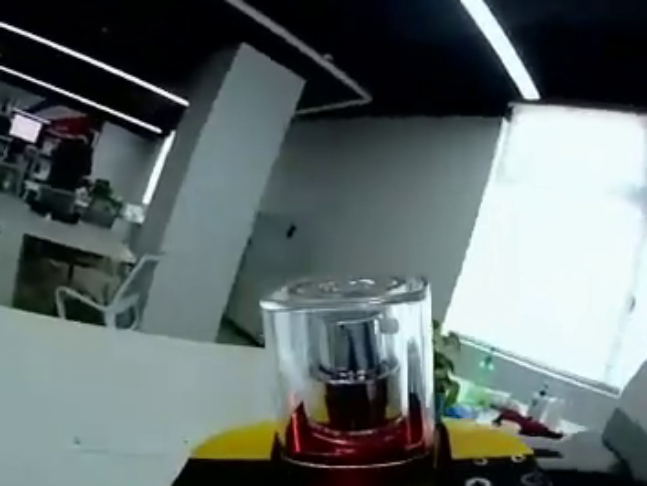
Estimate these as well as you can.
Estimate the distance between the camera and the white column located at column 216, row 192. Reply in plain English.
Approximately 3.09 metres.

So how far away from us is the skincare pump bottle located at column 348, row 357 in this picture? Reply in plain English.
Its depth is about 0.08 metres.

please estimate depth for the spot at column 536, row 318
Reply in plain English.
Looks like 2.20 metres.

